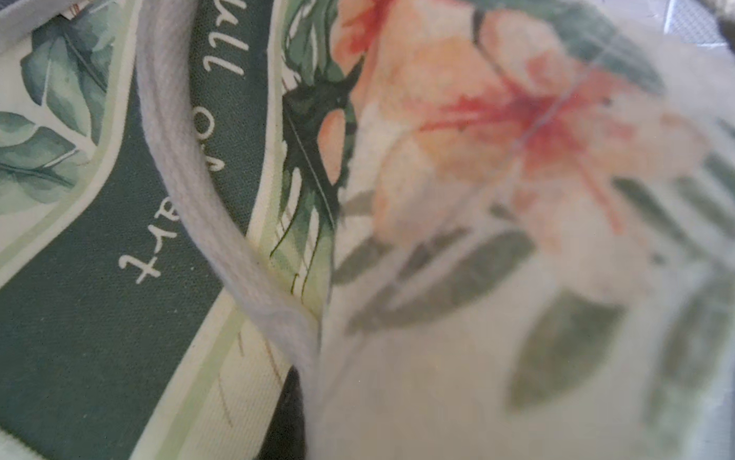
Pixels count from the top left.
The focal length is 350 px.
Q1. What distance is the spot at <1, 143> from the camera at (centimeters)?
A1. 14.8 cm

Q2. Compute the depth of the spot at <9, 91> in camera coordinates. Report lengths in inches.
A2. 6.0 in

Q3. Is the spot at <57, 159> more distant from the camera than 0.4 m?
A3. no

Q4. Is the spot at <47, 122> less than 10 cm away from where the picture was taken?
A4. no

